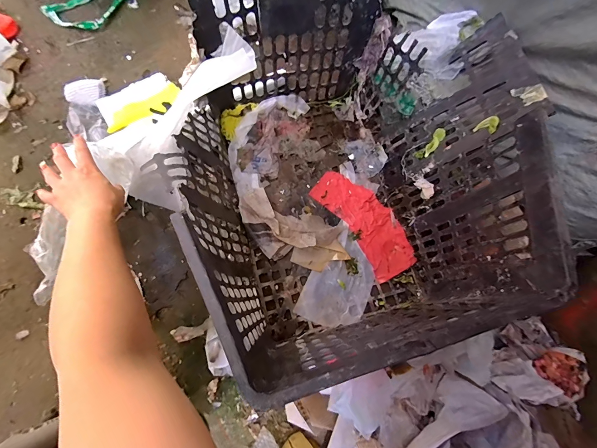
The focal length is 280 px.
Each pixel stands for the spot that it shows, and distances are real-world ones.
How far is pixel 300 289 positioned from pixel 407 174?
37.0cm

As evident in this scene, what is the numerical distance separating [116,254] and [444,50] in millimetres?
860

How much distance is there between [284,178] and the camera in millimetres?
726

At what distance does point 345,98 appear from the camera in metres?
0.783

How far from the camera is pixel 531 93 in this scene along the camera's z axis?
513mm

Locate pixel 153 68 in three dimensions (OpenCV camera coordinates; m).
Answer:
(-0.409, -0.439, 0.799)

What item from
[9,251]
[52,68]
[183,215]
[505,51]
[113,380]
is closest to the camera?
[113,380]

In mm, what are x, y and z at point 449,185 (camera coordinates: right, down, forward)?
(304, -78, 571)

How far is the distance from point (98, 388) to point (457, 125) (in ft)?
2.259

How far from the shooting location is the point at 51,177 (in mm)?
433

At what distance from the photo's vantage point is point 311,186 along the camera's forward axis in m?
0.725

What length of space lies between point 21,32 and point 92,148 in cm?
59.5

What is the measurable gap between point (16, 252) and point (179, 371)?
0.473 meters

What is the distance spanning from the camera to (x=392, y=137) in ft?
2.327

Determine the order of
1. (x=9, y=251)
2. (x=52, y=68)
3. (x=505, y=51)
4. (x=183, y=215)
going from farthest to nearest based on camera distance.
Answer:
(x=52, y=68), (x=9, y=251), (x=505, y=51), (x=183, y=215)

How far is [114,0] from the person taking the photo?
83.0 cm

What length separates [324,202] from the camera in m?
0.714

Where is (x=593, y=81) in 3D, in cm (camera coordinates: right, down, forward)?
(52.4, -25.3, 50.4)

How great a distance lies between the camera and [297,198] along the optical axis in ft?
2.346

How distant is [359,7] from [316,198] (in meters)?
0.405

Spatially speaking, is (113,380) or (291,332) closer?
(113,380)

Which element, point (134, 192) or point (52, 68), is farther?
point (52, 68)

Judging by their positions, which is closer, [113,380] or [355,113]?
[113,380]
